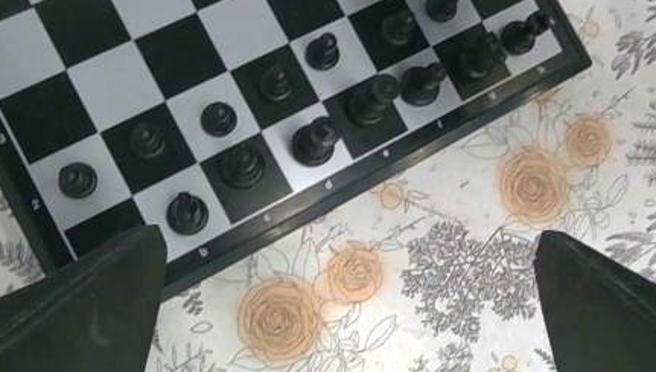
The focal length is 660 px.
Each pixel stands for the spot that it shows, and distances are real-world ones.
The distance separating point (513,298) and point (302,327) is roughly 0.108 m.
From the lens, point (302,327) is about 0.311 m away.
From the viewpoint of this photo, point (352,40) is 0.314 m away.
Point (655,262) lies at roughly 0.345 m from the camera.
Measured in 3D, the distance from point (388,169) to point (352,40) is 0.065 m.
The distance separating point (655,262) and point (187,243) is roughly 0.245 m.
